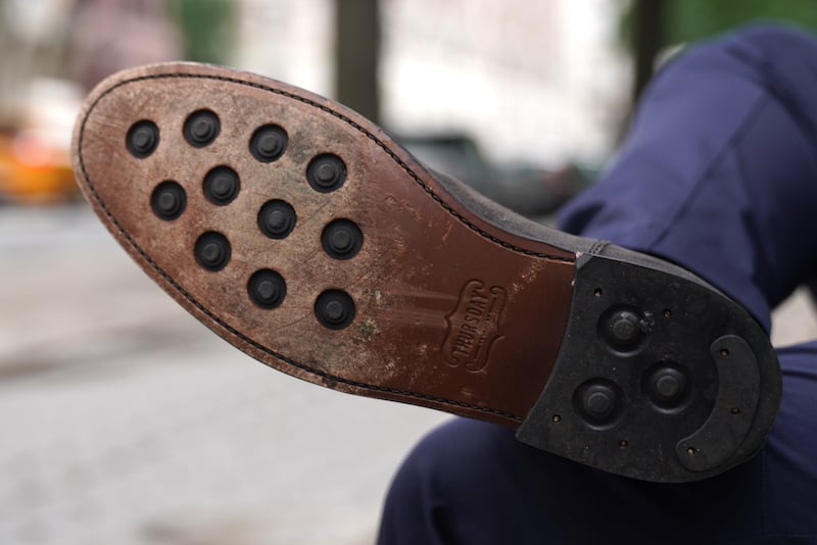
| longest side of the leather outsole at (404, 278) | 30.2 centimetres |
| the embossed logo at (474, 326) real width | 2.4 centimetres |
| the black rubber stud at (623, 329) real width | 2.0 centimetres |
